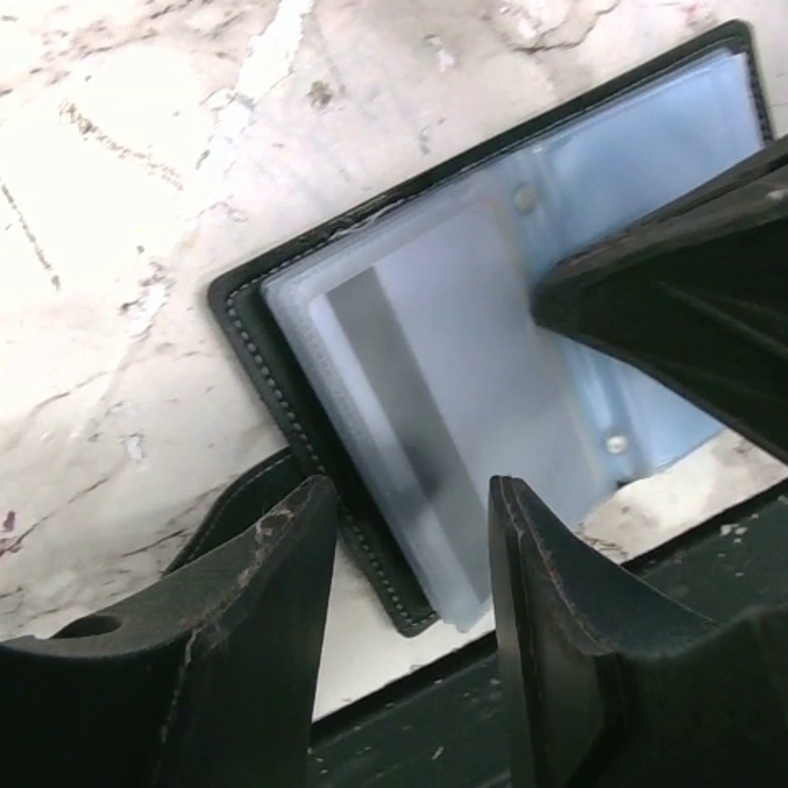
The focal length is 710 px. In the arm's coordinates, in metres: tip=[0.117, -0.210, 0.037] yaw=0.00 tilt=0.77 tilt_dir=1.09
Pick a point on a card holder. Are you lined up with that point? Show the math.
Card holder: at (373, 319)
Spot straight below the gripper: (389, 471)
Offset right in the image ≈ -0.003 m
Offset up in the image ≈ 0.035 m
Image right, in the arm's axes = (cos(yaw), sin(yaw)) = (cos(0.00), sin(0.00)) = (1.000, 0.000)
Image up, in the arm's axes = (-sin(yaw), cos(yaw)) = (0.000, 1.000)
Move = offset right · image right + offset up · image up = -0.003 · (1.000, 0.000) + 0.035 · (0.000, 1.000) = (-0.003, 0.035) m
New position = tip + move = (0.117, -0.210) + (-0.003, 0.035) = (0.114, -0.175) m
Length of the move = √((-0.003)² + 0.035²) = 0.035 m
Lined up (within 0.02 m)? 0.035 ≥ 0.02, so no
